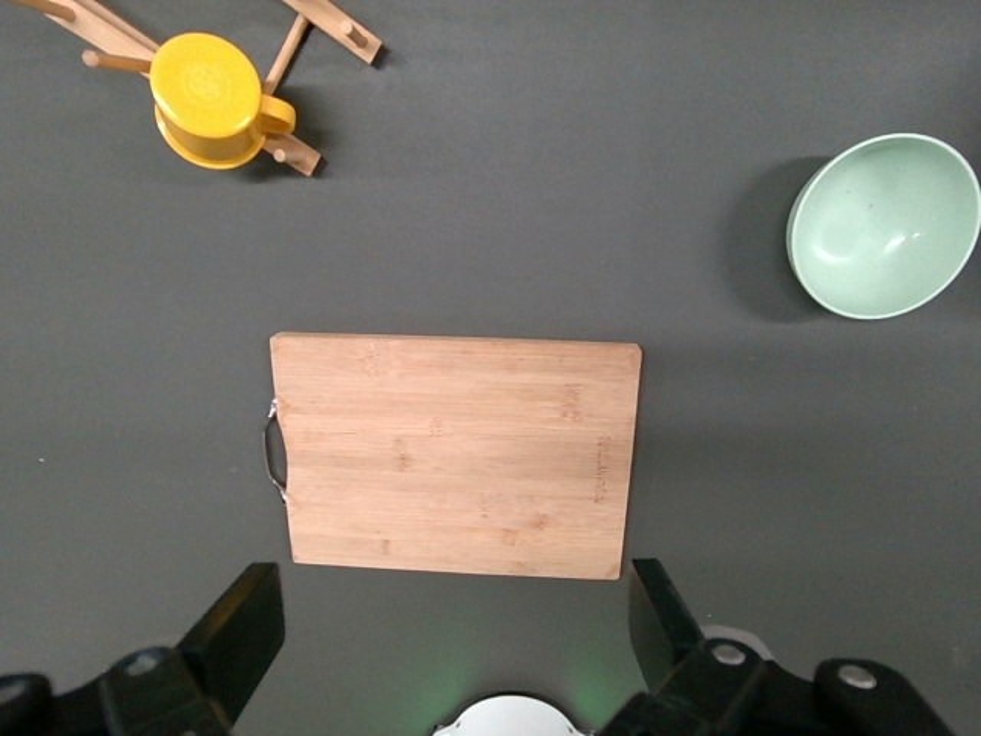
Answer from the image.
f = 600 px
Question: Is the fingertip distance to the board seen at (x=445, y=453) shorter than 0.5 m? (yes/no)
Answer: Yes.

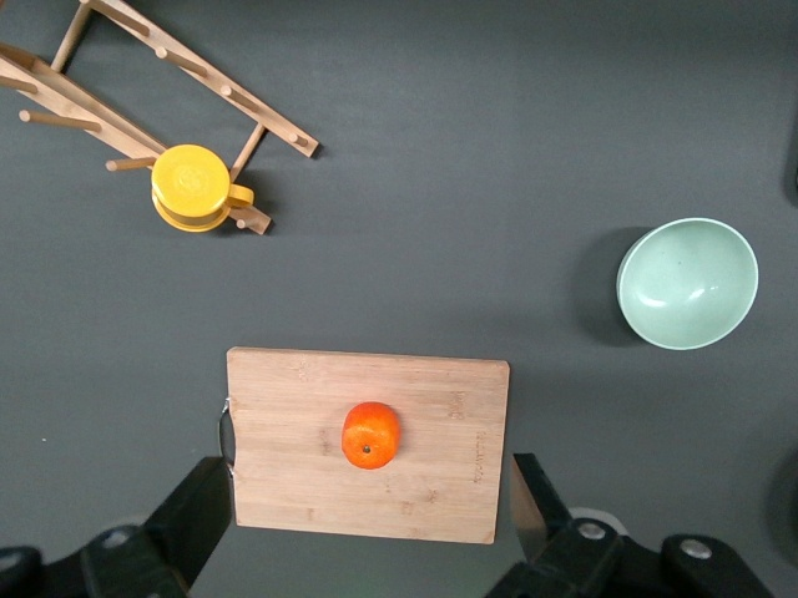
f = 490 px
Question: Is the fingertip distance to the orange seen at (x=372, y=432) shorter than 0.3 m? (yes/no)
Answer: No.

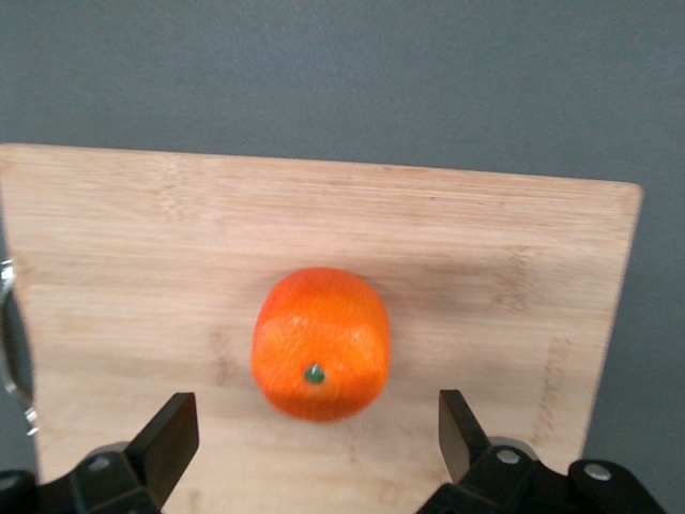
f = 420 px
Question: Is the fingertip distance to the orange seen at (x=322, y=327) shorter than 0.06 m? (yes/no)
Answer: Yes.

